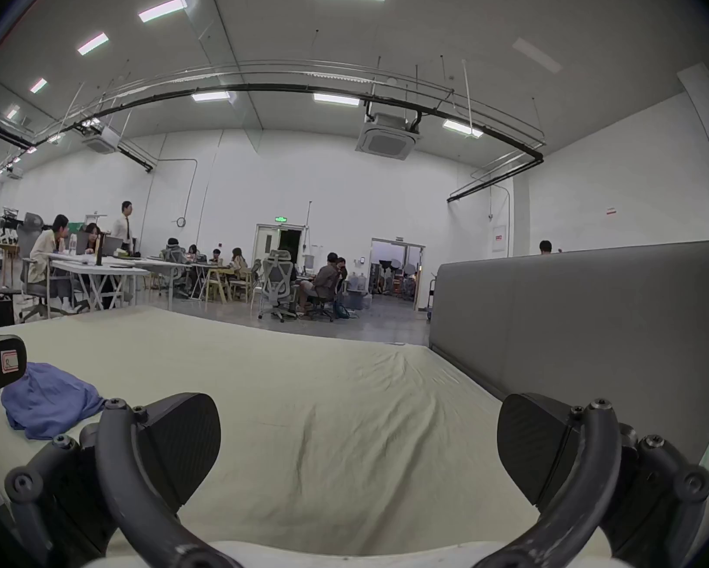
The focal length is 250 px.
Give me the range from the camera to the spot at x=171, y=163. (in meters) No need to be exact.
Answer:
~6.32 meters
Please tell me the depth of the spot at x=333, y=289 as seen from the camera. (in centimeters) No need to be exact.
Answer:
~458 centimeters
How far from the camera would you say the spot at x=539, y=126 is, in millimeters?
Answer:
~4271 millimeters
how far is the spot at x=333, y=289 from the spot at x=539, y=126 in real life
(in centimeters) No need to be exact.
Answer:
~658 centimeters
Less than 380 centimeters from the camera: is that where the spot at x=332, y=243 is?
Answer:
no
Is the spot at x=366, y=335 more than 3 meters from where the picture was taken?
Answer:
yes
